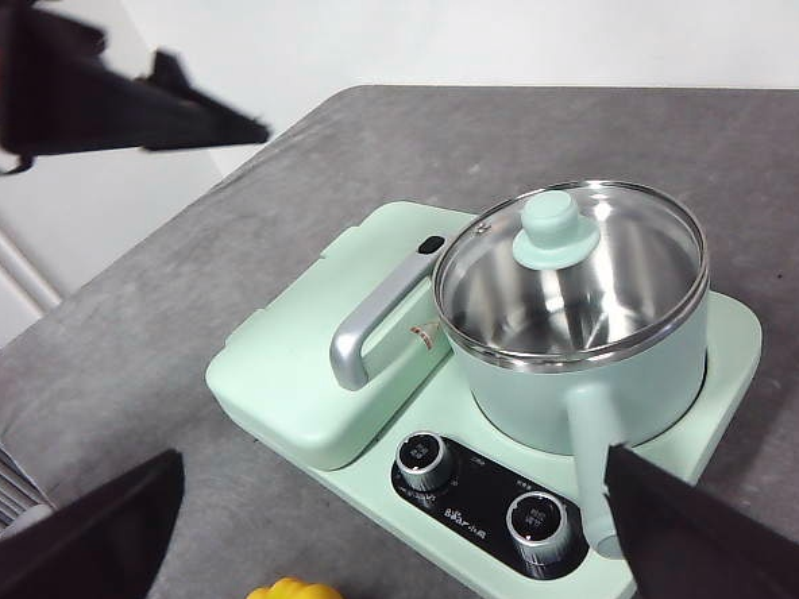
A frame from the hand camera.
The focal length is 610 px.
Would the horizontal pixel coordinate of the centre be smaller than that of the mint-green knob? yes
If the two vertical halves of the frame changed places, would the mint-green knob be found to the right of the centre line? no
